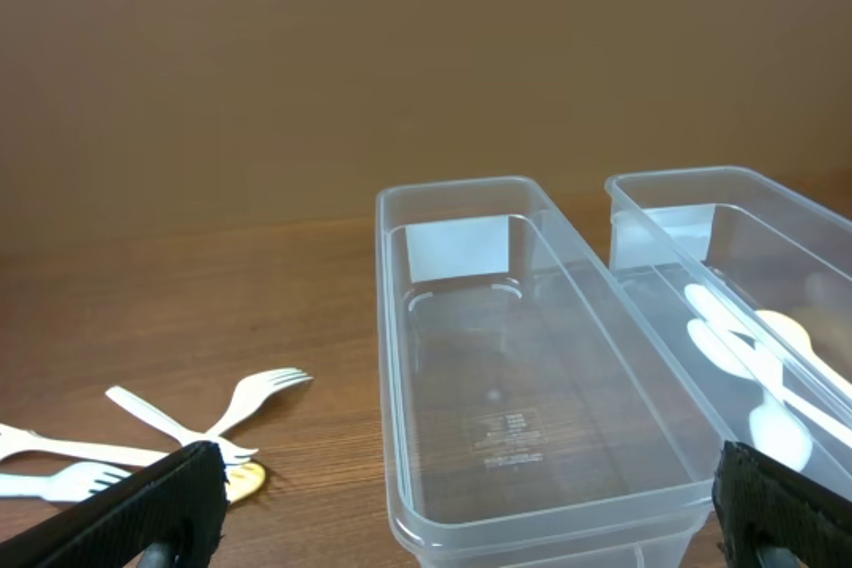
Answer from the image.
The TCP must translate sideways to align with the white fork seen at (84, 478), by 22.1 cm left.
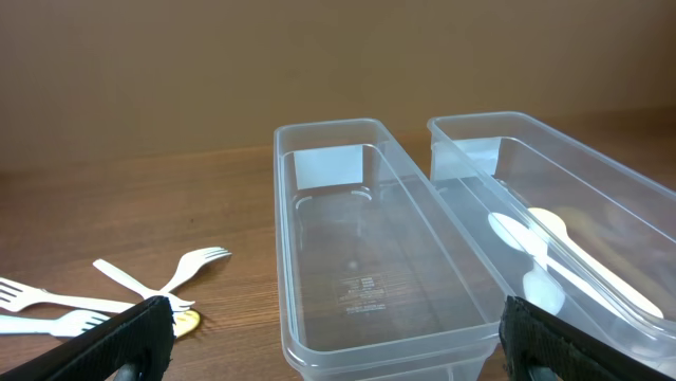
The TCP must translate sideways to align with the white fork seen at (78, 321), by 22.1 cm left.
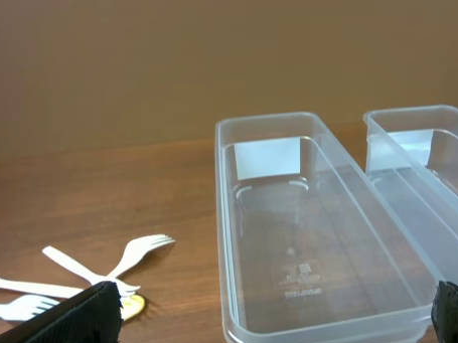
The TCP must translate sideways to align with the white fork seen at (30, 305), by 22.1 cm left.
